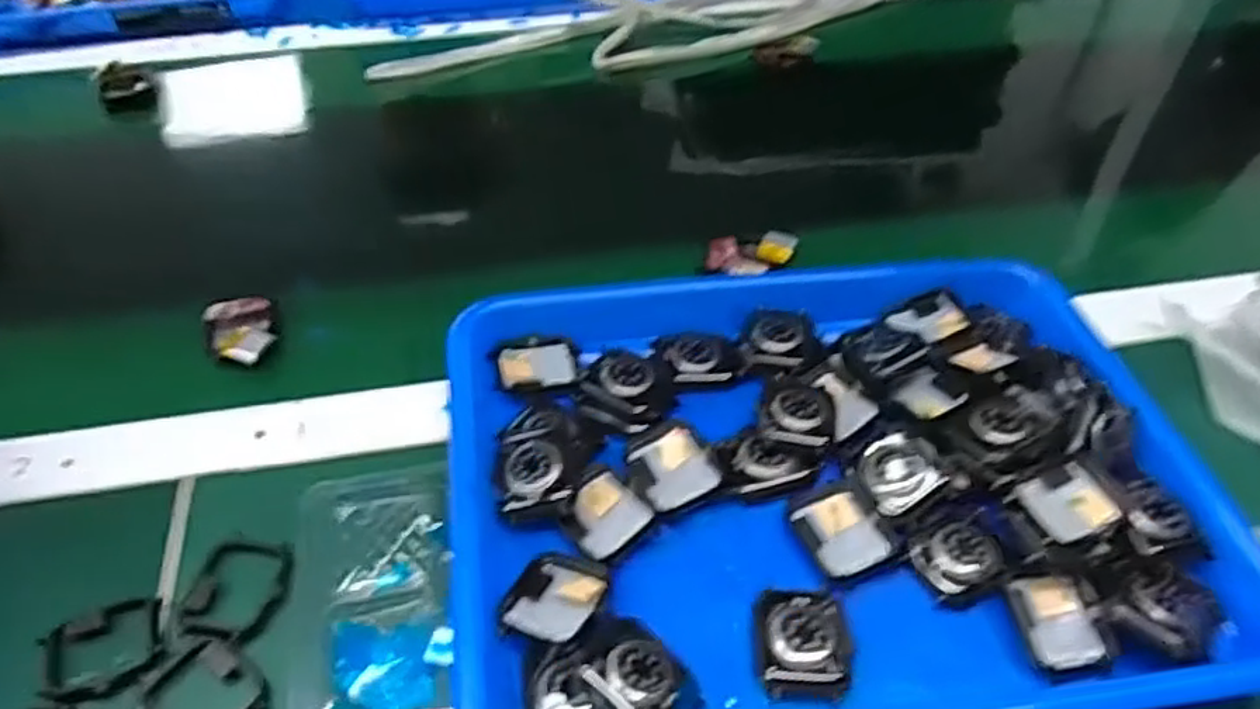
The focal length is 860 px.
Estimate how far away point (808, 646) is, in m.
0.33
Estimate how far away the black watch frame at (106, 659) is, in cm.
35.0
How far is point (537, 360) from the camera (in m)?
0.43
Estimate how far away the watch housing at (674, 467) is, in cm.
38.8
